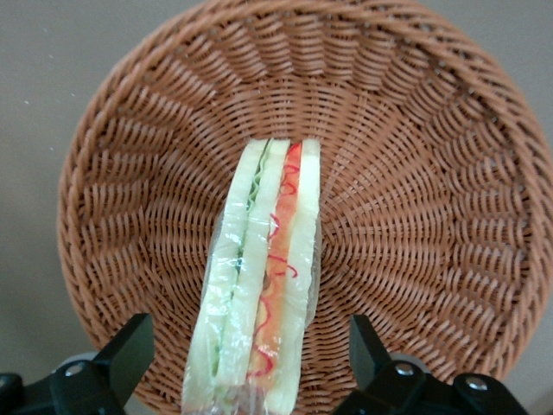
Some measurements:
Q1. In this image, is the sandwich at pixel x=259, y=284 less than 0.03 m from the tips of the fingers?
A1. Yes

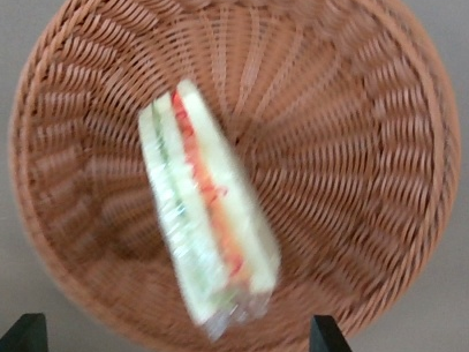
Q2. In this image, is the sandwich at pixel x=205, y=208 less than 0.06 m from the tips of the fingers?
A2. No

